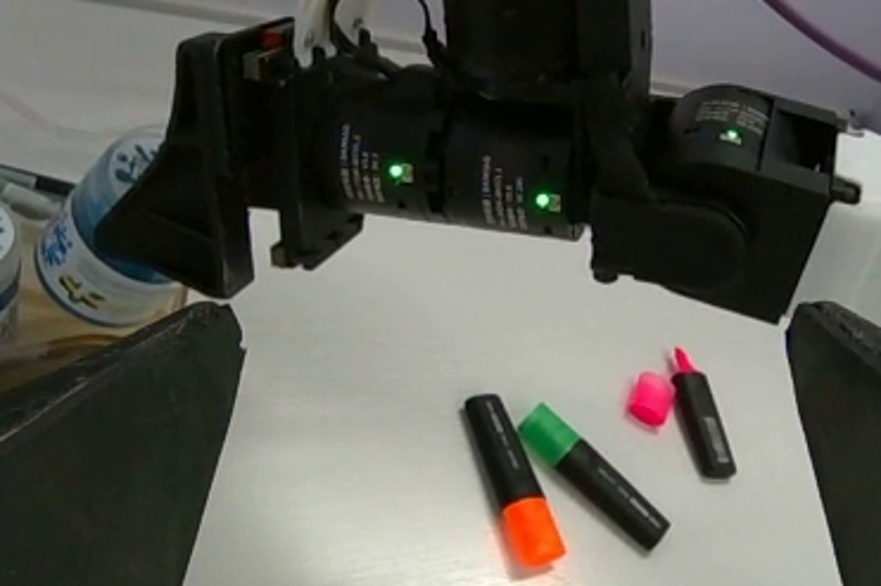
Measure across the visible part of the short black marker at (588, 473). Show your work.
Actual size ≈ 10.3 cm
Endpoints: (528, 418), (661, 540)
Size in the image = √((661 − 528)² + (540 − 418)²) = 180 px
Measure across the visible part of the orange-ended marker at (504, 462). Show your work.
Actual size ≈ 10.3 cm
Endpoints: (479, 397), (544, 565)
Size in the image = √((544 − 479)² + (565 − 397)²) = 180 px
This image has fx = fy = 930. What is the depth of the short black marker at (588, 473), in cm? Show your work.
Distance from the camera = focal length × actual size / size in the image = 930 × 10.3 / 180 = 53.2 cm
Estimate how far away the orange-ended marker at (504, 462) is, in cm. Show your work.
Distance from the camera = focal length × actual size / size in the image = 930 × 10.3 / 180 = 53.2 cm
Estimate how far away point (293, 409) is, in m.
0.505
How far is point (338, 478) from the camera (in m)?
0.488
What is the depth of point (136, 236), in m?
0.369
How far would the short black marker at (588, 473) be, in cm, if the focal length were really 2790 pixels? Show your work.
Distance from the camera = focal length × actual size / size in the image = 2790 × 10.3 / 180 = 159.7 cm
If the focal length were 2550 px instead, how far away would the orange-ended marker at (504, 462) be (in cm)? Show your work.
Distance from the camera = focal length × actual size / size in the image = 2550 × 10.3 / 180 = 145.9 cm
